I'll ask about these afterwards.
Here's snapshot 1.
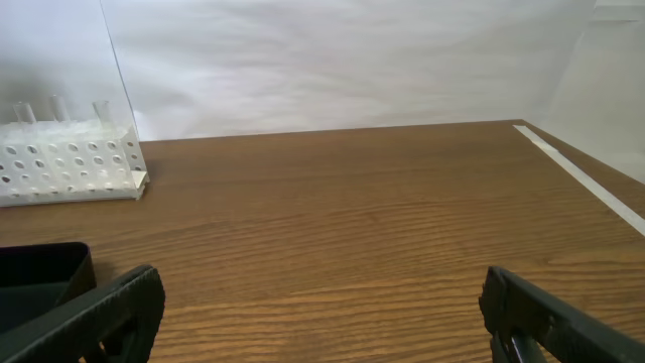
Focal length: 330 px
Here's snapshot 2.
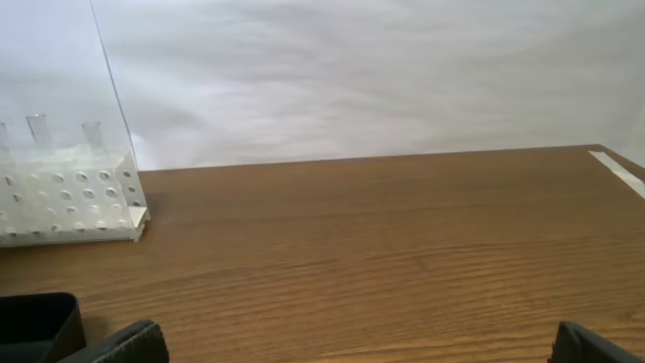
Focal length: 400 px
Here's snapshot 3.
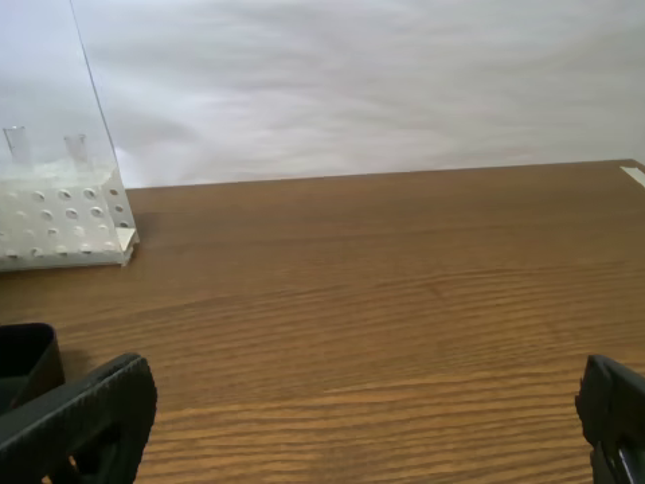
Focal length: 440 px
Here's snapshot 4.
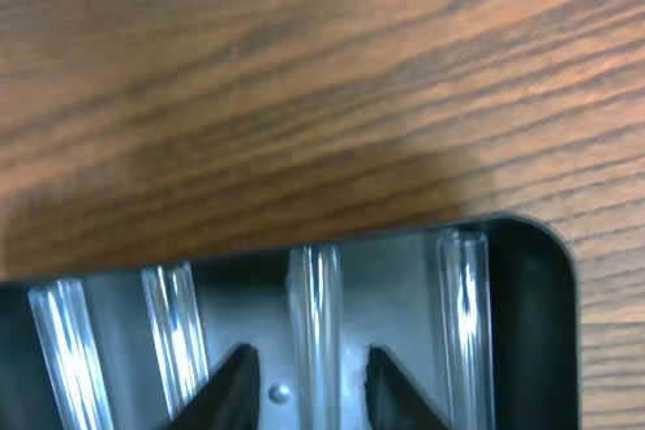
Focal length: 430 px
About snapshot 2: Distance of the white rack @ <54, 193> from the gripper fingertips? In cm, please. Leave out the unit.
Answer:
43.7
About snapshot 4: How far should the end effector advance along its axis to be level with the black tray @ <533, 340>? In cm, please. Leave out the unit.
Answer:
3.5
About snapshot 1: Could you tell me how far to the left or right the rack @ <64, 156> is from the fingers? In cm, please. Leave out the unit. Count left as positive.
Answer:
33.2
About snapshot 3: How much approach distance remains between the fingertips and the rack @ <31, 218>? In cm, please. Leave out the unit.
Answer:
26.2
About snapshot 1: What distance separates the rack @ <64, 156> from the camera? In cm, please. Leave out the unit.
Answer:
39.7
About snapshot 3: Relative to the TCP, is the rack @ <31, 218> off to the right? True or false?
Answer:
False.
